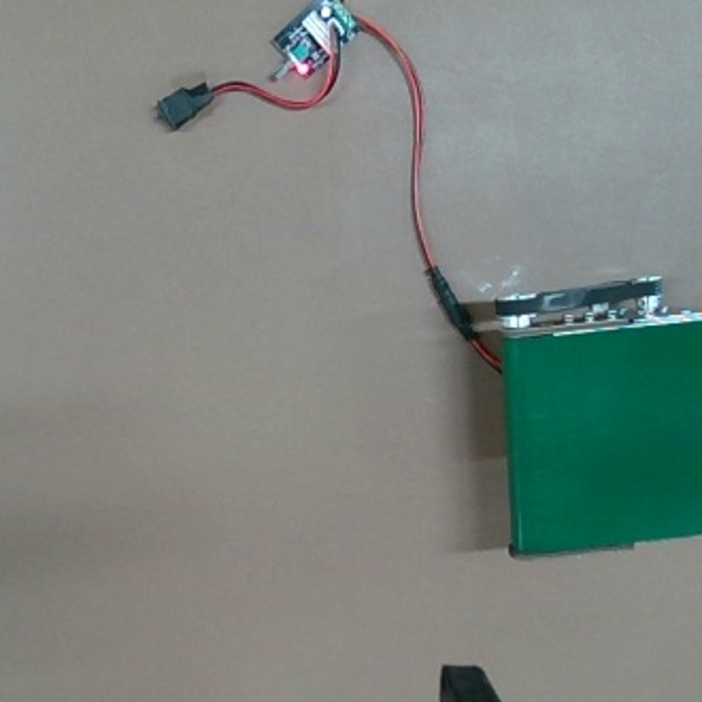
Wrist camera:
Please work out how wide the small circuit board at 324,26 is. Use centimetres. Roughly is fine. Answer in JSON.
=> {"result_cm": 3}
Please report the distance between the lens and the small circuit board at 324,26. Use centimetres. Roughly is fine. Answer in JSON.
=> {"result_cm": 55}
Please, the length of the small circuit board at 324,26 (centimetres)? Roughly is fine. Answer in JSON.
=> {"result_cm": 6}
